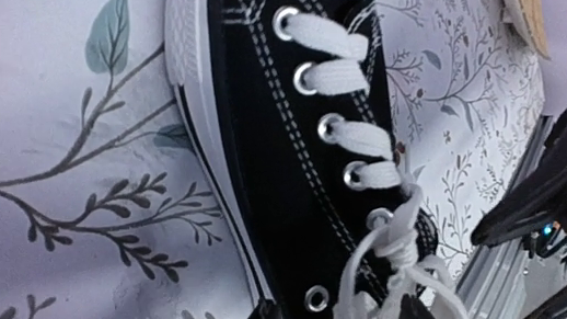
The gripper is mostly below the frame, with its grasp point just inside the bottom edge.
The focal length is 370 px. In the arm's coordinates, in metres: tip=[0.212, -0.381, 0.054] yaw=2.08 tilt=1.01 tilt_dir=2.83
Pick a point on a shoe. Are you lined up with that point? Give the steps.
Shoe: pixel (278, 72)
Spot straight below the gripper: (332, 312)
Gap right in the picture ~ -0.013 m
Gap up in the picture ~ 0.067 m
Picture right, in the arm's axes = (cos(yaw), sin(yaw)) = (cos(2.08), sin(2.08)) = (-0.487, 0.873)
Picture up, in the arm's axes = (-sin(yaw), cos(yaw)) = (-0.873, -0.487)
Move = gap right * picture right + gap up * picture up = -0.013 * (-0.487, 0.873) + 0.067 * (-0.873, -0.487) = (-0.052, -0.044) m
Goal = tip + move = (0.212, -0.381) + (-0.052, -0.044) = (0.160, -0.425) m
Distance to move = sqrt((-0.052)**2 + (-0.044)**2) = 0.068 m
Lined up (within 0.02 m)? 0.068 >= 0.02, so no
